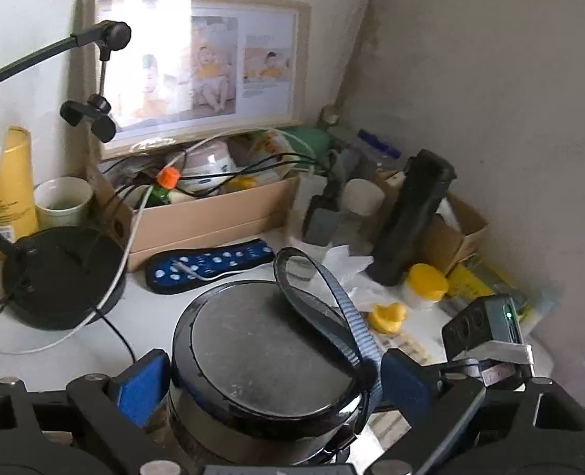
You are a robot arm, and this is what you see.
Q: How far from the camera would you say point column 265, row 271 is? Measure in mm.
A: Its depth is about 554mm.
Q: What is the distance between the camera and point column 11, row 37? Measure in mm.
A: Close to 341mm.
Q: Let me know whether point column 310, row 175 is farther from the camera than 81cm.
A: no
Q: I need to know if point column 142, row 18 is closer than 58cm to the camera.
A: yes
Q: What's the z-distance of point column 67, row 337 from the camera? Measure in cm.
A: Looks like 37cm.
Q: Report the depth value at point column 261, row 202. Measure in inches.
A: Maybe 23in.
